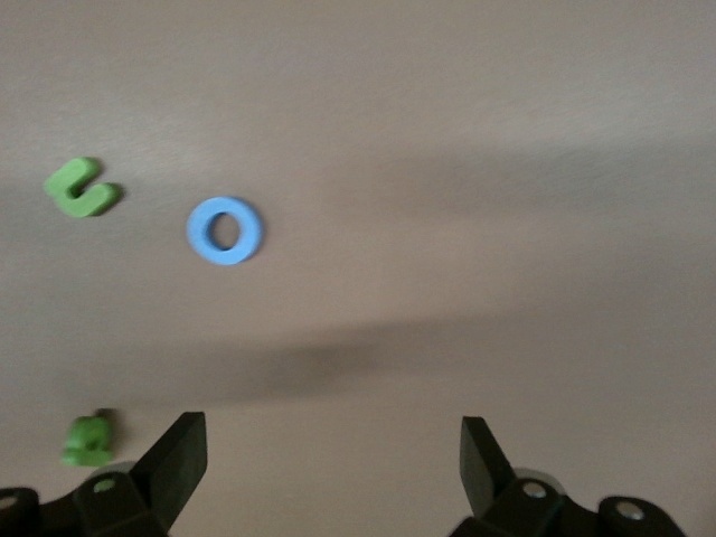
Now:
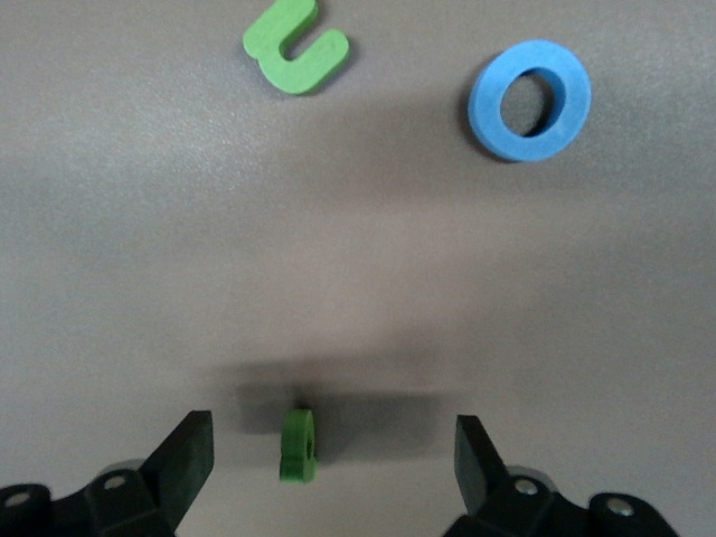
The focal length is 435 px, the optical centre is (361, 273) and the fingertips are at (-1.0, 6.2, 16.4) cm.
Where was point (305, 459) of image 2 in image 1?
[82, 451]
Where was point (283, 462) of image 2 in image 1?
[66, 452]
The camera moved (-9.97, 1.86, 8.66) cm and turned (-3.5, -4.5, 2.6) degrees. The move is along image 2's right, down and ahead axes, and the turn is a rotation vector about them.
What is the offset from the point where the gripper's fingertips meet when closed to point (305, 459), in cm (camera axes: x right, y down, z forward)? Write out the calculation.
Match in image 1: (82, 451)
Lens distortion: small
Corrected for the turn = (82, 451) rotated by (3.5, 4.5, -2.6) degrees = (141, 424)
Disparity in x = 141 - 305 = -164 px
Pixels from centre = 141 - 361 = -220 px
Depth = (focal length * move right - pixels from centre * move ahead) / disparity = (435 * (-9.97) - (-220) * 8.66) / (-164) = (-4336.95 - (-1905.2)) / (-164) = -2431.75 / (-164) = 14.8 cm
Right of the camera = (x - centre x) * depth / focal length = (305 - 361) * 14.8 / 435 = -1.9 cm
Down from the camera = (y - centre y) * depth / focal length = (459 - 273) * 14.8 / 435 = 6.3 cm
From the fingertips = (right, down, depth) - fingertips = (-1.9, 6.3, 14.8) - (-1.0, 6.2, 16.4) = (-0.9, 0.1, -1.6) cm
Between the fingers? yes
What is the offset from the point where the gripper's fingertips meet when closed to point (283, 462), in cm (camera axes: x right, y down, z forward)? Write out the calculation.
Match in image 1: (66, 452)
Lens distortion: small
Corrected for the turn = (66, 452) rotated by (3.5, 4.5, -2.6) degrees = (126, 426)
Disparity in x = 126 - 283 = -157 px
Pixels from centre = 126 - 361 = -235 px
Depth = (focal length * move right - pixels from centre * move ahead) / disparity = (435 * (-9.97) - (-235) * 8.66) / (-157) = (-4336.95 - (-2035.1)) / (-157) = -2301.85 / (-157) = 14.7 cm
Right of the camera = (x - centre x) * depth / focal length = (283 - 361) * 14.7 / 435 = -2.6 cm
Down from the camera = (y - centre y) * depth / focal length = (462 - 273) * 14.7 / 435 = 6.4 cm
From the fingertips = (right, down, depth) - fingertips = (-2.6, 6.4, 14.7) - (-1.0, 6.2, 16.4) = (-1.6, 0.2, -1.7) cm
Between the fingers? yes
